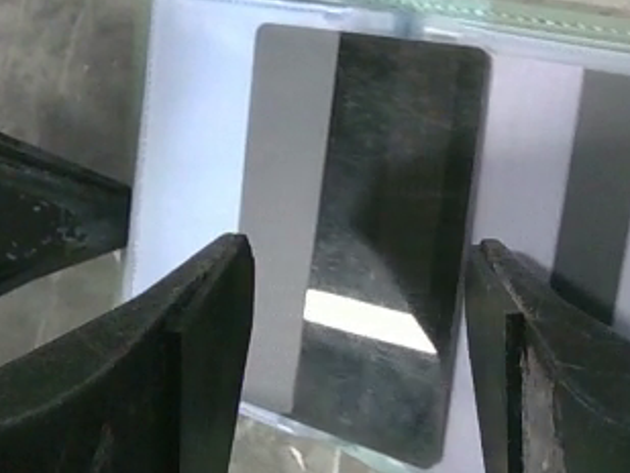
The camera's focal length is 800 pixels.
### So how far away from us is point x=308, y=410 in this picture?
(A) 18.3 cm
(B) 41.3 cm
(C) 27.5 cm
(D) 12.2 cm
(A) 18.3 cm

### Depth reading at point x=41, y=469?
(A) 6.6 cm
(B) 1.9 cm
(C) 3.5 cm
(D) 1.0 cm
(A) 6.6 cm

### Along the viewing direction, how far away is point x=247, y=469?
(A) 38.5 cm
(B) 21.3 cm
(B) 21.3 cm

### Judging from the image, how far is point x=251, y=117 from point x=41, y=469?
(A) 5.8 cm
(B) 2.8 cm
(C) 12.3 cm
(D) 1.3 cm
(C) 12.3 cm

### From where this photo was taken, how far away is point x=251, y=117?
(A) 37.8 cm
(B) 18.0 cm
(B) 18.0 cm

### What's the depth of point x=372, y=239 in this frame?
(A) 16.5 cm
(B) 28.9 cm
(A) 16.5 cm

